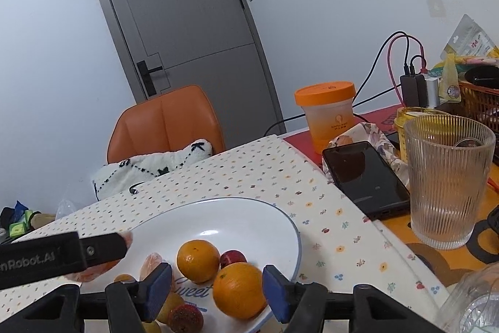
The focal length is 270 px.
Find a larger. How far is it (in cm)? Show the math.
Position in the image: (238, 290)
Edges: (233, 263), (242, 321)
Apparent size = sqrt((242 - 233)^2 + (321 - 263)^2) = 59 px
Physical size: about 4.1 cm
Depth = focal length * physical size / apparent size = 270 * 4.1 / 59 = 18.8 cm
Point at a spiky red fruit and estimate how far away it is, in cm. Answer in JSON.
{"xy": [186, 319], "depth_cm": 18.1}
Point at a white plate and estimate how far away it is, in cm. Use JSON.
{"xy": [244, 215], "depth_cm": 27.2}
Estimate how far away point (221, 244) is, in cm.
27.4
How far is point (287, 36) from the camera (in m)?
1.177
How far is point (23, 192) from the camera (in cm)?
166.1
